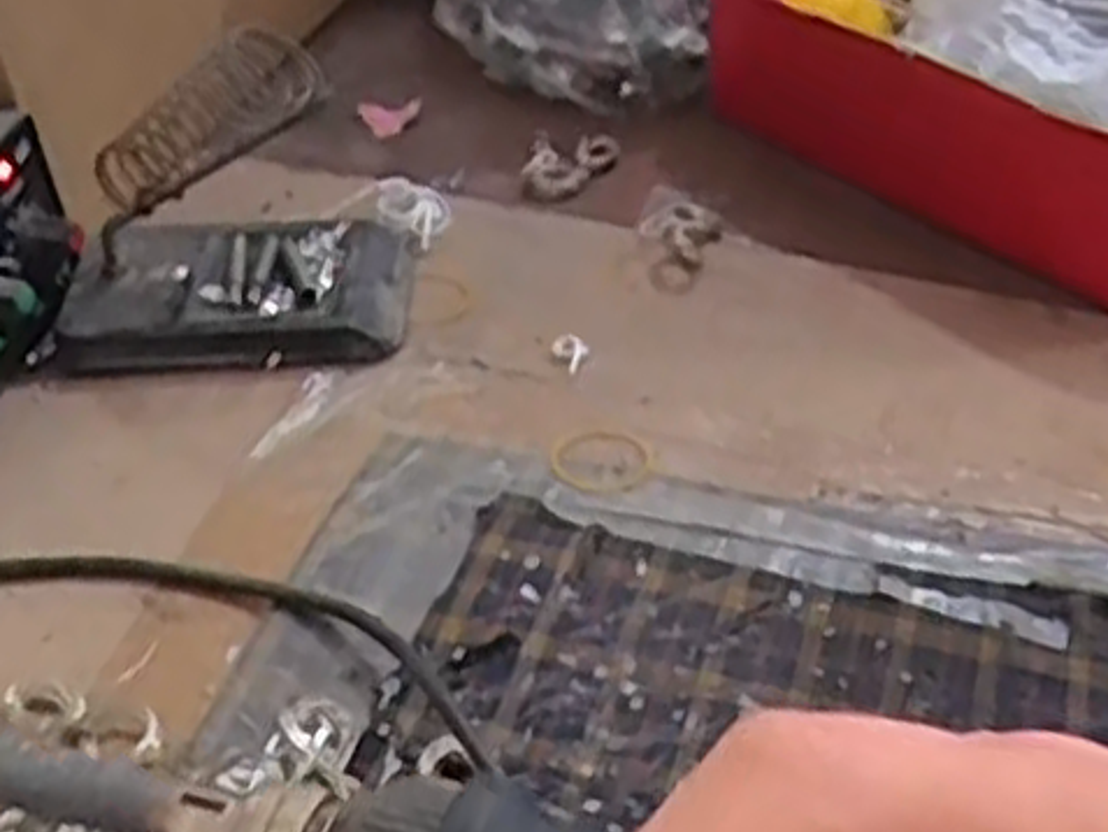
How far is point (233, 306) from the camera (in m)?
0.47
